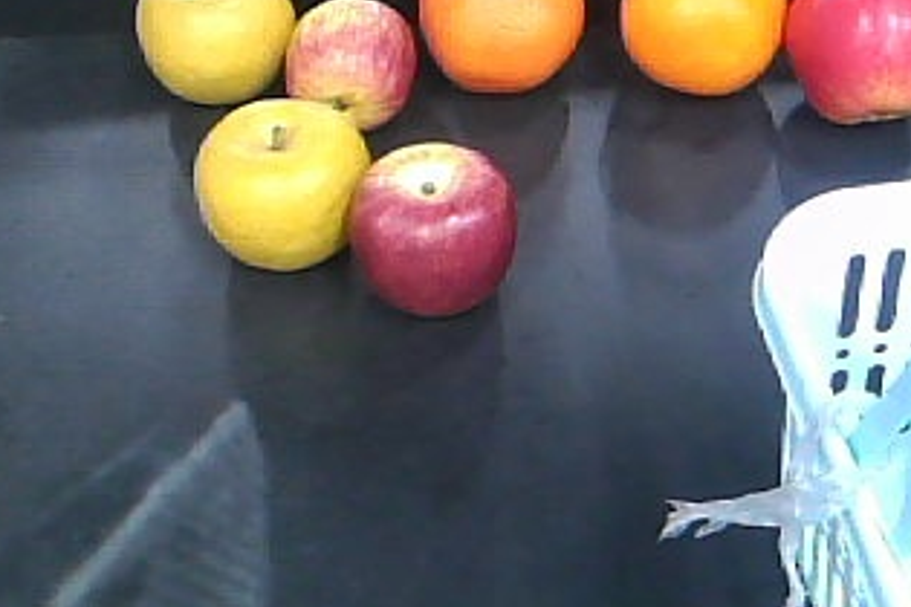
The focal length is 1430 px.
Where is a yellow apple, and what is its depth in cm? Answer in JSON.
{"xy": [218, 18], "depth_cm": 74.3}
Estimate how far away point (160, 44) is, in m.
0.745
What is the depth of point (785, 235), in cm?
52.4
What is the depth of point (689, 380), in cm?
65.6
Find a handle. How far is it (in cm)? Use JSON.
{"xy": [906, 432], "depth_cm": 42.4}
